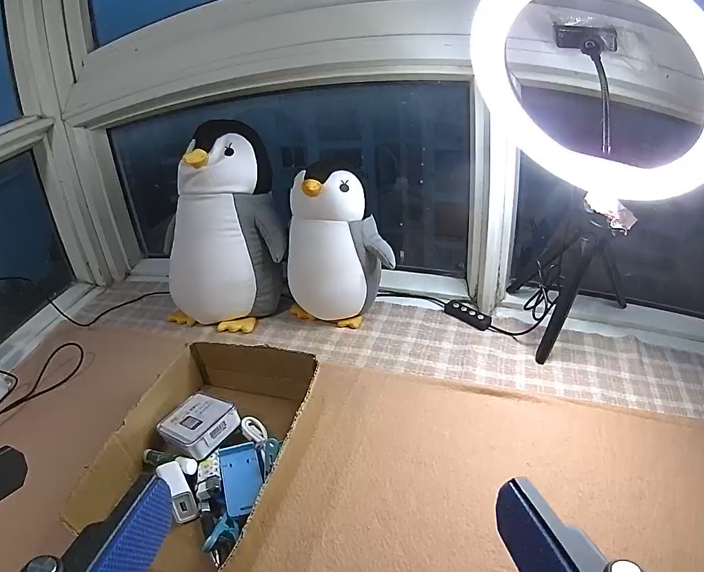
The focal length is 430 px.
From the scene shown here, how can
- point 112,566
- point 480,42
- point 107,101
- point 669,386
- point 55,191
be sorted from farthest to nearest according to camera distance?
point 55,191 > point 107,101 > point 669,386 > point 480,42 > point 112,566

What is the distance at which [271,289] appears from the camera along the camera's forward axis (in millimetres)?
602

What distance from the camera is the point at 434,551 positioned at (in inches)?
11.40

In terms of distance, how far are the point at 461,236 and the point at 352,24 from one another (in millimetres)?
327

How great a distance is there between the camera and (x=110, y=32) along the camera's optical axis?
1.797 feet

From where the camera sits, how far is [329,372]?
49.5cm

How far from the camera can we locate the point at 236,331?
590 millimetres

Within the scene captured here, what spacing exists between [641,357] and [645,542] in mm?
284

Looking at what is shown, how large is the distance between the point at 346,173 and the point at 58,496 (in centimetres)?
50.7

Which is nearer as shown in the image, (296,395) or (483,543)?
(483,543)

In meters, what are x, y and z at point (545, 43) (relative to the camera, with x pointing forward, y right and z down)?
(0.376, 0.209, -0.274)

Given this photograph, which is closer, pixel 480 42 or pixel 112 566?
pixel 112 566

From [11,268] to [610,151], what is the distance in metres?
0.937

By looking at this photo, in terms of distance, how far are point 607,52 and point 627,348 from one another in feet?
1.246

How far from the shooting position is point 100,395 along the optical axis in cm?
48.6

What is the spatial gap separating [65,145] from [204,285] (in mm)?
436

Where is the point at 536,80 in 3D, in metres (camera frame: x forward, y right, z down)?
(0.420, 0.210, -0.245)

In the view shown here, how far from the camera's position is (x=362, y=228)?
0.531 meters

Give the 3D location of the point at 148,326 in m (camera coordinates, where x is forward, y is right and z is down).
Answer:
(0.626, -0.325, 0.056)

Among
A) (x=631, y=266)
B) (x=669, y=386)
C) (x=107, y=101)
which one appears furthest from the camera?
(x=107, y=101)

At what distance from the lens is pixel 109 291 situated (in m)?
0.756

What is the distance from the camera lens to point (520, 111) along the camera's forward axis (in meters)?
0.380

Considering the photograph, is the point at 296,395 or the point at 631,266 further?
the point at 631,266
